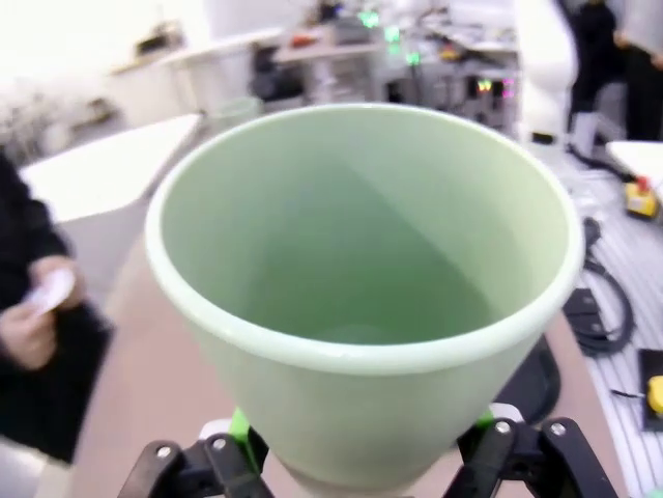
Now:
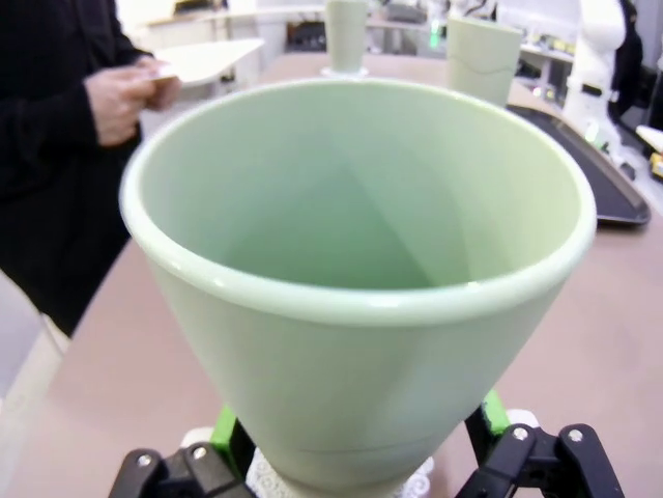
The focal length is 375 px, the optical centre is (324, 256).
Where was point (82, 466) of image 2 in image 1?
out of view
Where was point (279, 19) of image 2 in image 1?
[238, 49]
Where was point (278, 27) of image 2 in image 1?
[239, 58]
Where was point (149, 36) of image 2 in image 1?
[114, 87]
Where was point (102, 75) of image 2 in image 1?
[1, 319]
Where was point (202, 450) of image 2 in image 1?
on the gripper
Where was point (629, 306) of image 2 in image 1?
out of view
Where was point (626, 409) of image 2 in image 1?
out of view
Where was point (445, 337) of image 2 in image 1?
on the gripper
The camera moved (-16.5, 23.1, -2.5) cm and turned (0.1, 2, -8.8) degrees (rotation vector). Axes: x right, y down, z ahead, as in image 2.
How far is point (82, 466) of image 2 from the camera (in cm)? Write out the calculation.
Match in image 1: out of view, so can't triangulate
Depth ≈ 14.1 cm
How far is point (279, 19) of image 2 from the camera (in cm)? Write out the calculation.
Match in image 1: (238, 49)
Lens distortion: too large to triangulate
Depth ≈ 308.8 cm
